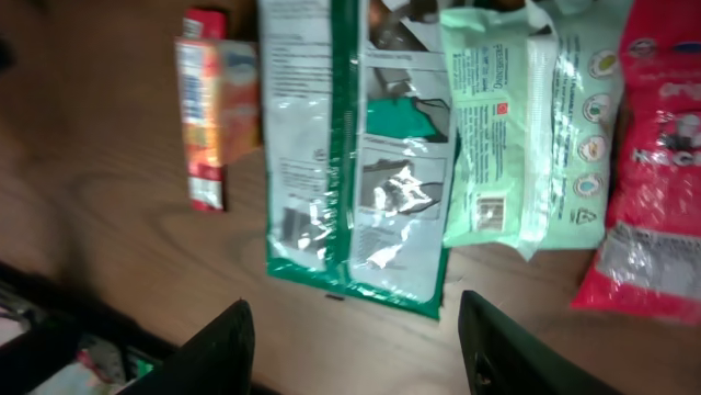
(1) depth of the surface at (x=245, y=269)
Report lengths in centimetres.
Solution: 31.3 cm
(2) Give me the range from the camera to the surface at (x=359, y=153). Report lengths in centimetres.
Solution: 22.1 cm
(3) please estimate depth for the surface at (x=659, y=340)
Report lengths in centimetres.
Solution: 20.2 cm
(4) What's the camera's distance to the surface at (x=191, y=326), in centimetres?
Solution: 37.7 cm
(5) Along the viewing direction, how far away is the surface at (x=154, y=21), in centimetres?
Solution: 26.3 cm
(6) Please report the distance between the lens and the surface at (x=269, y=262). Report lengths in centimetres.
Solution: 28.8 cm
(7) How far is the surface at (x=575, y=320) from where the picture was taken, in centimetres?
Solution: 21.6 cm
